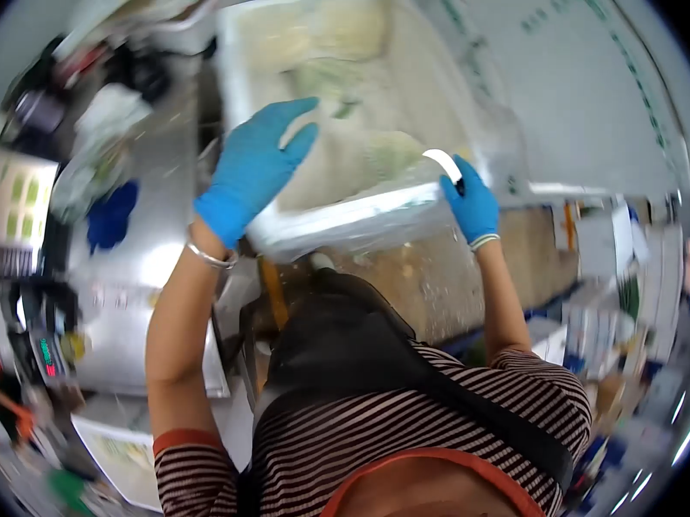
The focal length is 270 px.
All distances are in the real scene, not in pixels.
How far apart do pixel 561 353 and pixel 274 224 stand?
6.422 feet

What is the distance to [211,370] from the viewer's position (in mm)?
635

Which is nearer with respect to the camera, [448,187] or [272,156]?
[272,156]

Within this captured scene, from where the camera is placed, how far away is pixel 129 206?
1.772 feet

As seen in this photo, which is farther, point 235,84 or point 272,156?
point 235,84

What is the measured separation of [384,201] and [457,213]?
0.410 ft

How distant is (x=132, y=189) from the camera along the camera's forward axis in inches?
21.15

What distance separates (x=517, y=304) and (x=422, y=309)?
1.274 meters

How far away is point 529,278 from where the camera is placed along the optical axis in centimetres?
158.7

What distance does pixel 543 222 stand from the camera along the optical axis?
1.655m

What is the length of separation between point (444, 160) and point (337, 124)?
1.152 feet

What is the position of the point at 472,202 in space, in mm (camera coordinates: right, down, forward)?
(210, -92, 394)

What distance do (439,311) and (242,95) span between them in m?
1.630

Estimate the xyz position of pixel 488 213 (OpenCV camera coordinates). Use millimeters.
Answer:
(239, -74, 391)

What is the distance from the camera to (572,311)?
5.420 feet

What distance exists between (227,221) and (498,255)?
1.297ft

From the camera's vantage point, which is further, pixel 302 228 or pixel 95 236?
pixel 95 236

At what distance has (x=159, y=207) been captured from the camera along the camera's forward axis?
0.555m

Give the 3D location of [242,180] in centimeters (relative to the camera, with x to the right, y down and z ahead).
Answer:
(-8.6, -6.6, 20.8)

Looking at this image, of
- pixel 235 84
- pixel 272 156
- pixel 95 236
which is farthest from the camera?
pixel 95 236

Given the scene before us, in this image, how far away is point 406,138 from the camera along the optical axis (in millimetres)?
597

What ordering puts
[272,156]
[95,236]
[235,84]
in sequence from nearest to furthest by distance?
1. [272,156]
2. [235,84]
3. [95,236]

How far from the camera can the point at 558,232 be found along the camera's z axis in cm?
176.2
